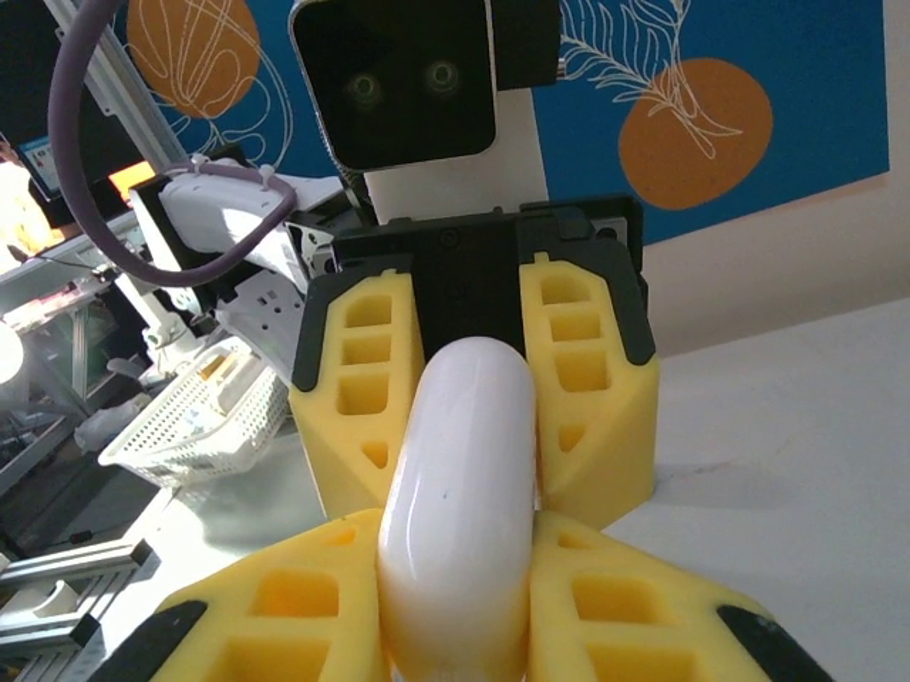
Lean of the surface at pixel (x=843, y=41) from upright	0 deg
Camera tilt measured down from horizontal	25 deg
